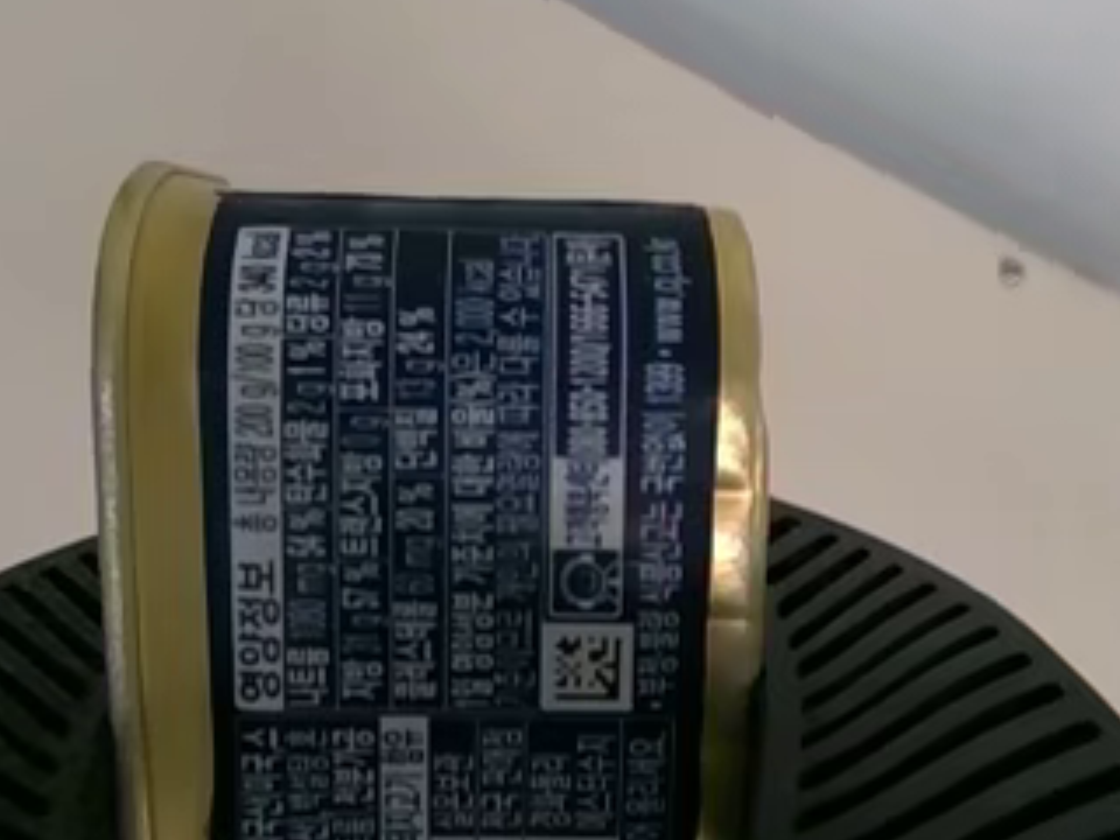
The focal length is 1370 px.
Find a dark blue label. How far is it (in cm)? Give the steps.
Location: (460, 397)
Edges: (218, 717), (698, 717)
Apparent size = 698 - 218 = 480 px
True size ≈ 3.5 cm
Depth = focal length · true size / apparent size = 1370 · 3.5 / 480 = 10.0 cm
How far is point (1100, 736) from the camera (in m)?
0.097
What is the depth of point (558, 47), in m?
0.556
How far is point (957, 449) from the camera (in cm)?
62.2
